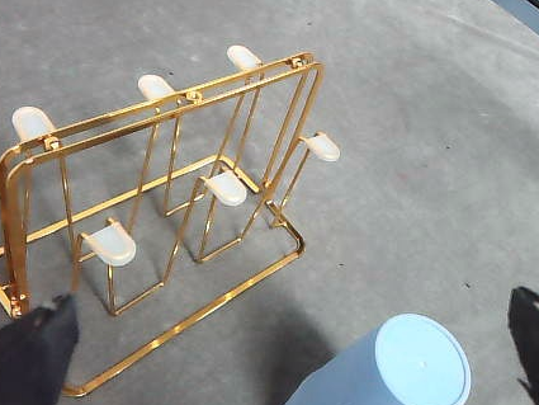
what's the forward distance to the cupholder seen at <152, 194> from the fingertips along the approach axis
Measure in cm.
37.1 centimeters.
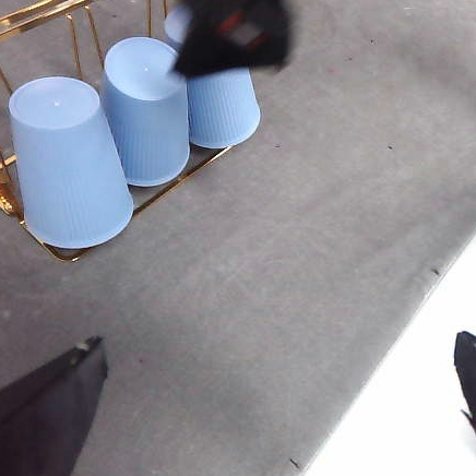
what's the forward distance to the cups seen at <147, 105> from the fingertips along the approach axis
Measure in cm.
26.7 centimeters.
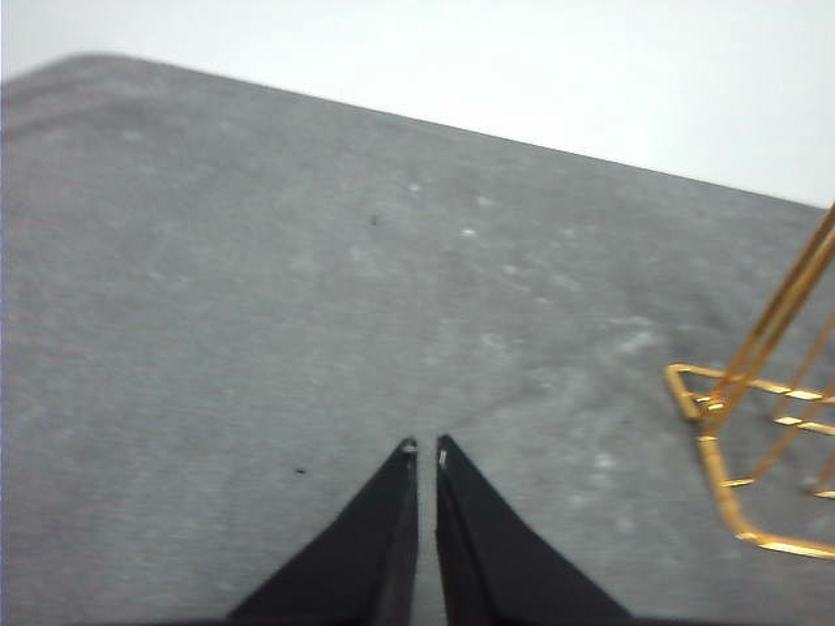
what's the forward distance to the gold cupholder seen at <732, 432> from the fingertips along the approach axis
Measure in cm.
19.5 centimeters.
